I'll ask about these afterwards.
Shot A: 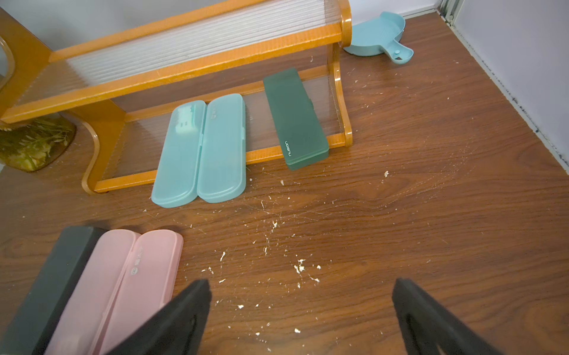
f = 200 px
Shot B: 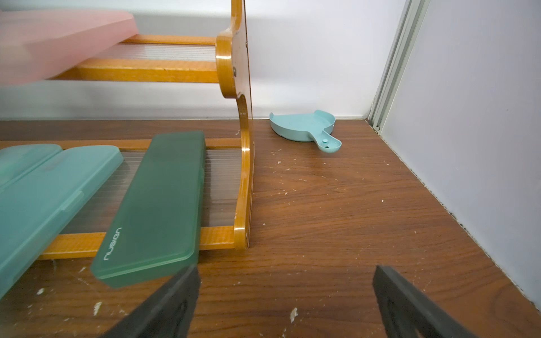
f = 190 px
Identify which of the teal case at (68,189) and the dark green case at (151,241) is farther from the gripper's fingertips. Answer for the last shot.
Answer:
the teal case
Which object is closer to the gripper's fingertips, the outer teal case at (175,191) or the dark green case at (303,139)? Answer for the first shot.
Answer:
the dark green case
